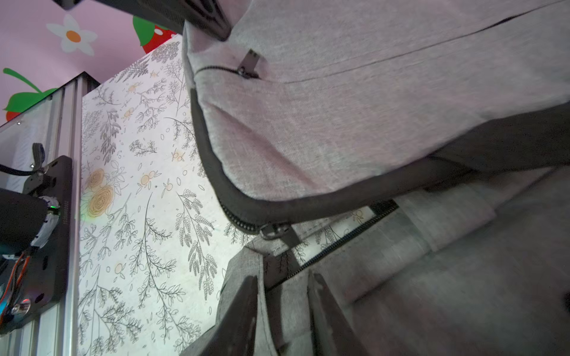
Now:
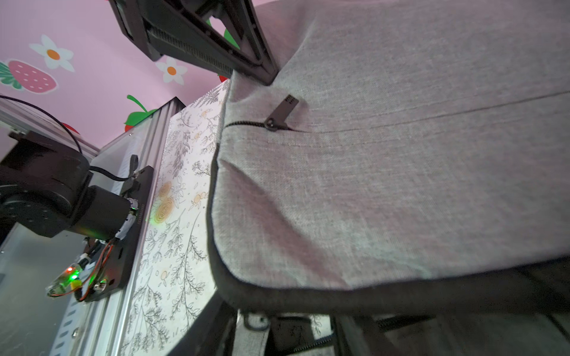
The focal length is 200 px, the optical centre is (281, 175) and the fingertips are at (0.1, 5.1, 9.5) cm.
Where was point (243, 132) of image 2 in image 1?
[220, 76]
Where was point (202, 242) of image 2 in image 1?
[162, 220]
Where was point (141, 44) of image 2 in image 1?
out of view
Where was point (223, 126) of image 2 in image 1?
[193, 72]
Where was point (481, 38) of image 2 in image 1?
[392, 3]
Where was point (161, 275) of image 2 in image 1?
[115, 269]
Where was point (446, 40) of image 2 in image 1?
[369, 3]
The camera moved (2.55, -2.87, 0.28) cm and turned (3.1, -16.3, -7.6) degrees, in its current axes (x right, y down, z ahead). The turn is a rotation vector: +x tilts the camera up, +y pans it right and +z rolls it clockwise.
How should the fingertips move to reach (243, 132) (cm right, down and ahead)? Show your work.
Same point in image 1: (220, 76)
Lens distortion: small, but non-square pixels can throw off triangulation
Estimated depth ≈ 11.0 cm
Right of the camera ≈ -2.1 cm
Down from the camera ≈ -2.2 cm
Offset = (right, down, depth) − fingertips = (-2.1, -2.2, 11.0) − (0.1, 5.1, 9.5) = (-2.2, -7.3, 1.5) cm
Would the fingertips close on that exact spot? no
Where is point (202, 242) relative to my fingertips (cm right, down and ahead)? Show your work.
Same point in image 1: (162, 220)
Lens distortion: small, but non-square pixels can throw off triangulation
Estimated depth ≈ 23.7 cm
Right of the camera ≈ -9.4 cm
Down from the camera ≈ 7.4 cm
Offset = (right, down, depth) − fingertips = (-9.4, 7.4, 23.7) − (0.1, 5.1, 9.5) = (-9.5, 2.3, 14.2) cm
Would the fingertips close on that exact spot? no
